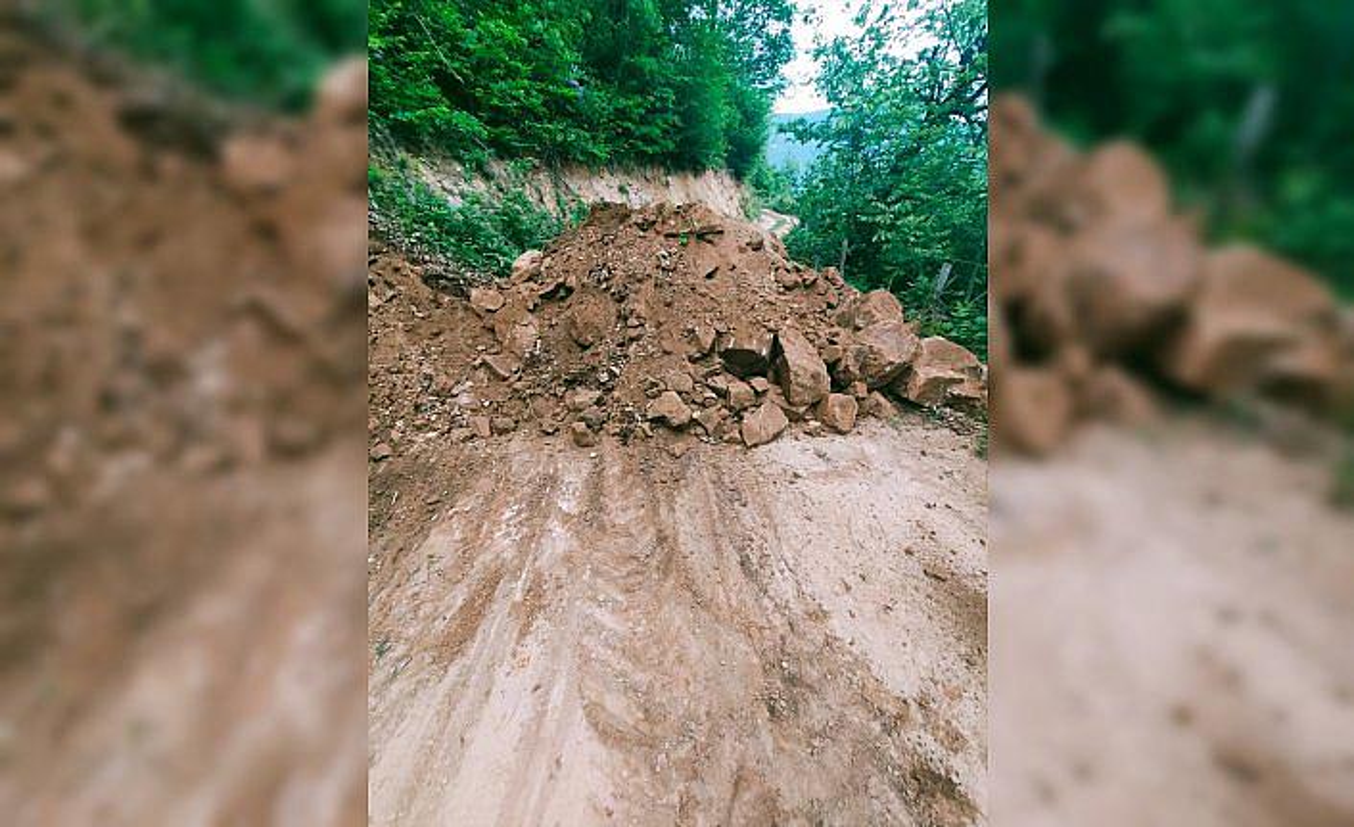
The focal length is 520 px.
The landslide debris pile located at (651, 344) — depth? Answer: 426.4 centimetres.
